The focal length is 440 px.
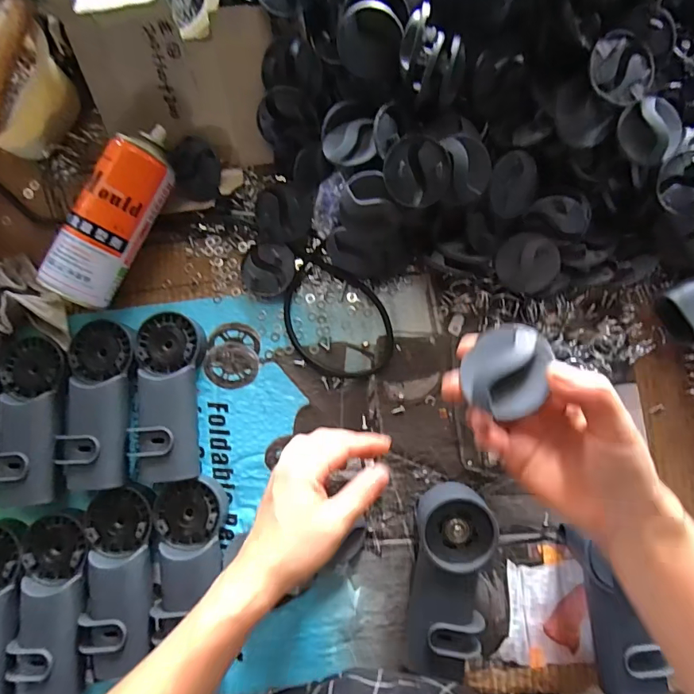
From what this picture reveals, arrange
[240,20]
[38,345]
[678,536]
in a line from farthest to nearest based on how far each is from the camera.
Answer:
[38,345] > [240,20] > [678,536]

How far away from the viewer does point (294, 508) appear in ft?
0.989

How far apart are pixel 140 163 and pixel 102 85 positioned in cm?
8.6

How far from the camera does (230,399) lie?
1.486 ft

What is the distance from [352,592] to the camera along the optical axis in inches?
16.96

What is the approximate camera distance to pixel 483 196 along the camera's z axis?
39.4 cm

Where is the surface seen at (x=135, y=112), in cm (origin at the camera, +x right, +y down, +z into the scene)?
(-21.0, -23.3, 44.0)

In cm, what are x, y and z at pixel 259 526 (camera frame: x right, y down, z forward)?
(-6.1, 12.4, 30.7)

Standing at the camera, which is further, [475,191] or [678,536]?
[475,191]

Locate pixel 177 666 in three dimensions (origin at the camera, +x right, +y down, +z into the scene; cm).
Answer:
(-9.8, 18.5, 25.7)

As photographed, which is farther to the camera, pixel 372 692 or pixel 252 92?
pixel 252 92

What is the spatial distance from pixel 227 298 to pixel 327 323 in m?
0.110

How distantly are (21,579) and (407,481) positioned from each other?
1.238 feet

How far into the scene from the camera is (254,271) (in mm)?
451

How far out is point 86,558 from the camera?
16.51 inches

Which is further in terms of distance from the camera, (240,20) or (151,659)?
(240,20)

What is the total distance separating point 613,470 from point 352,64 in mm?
377

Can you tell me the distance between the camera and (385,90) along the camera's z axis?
1.299 ft

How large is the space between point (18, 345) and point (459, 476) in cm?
46.3

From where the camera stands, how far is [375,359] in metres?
0.450

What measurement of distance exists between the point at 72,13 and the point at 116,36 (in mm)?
34

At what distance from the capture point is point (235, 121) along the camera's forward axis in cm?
43.9

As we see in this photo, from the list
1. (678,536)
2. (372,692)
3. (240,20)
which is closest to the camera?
(678,536)
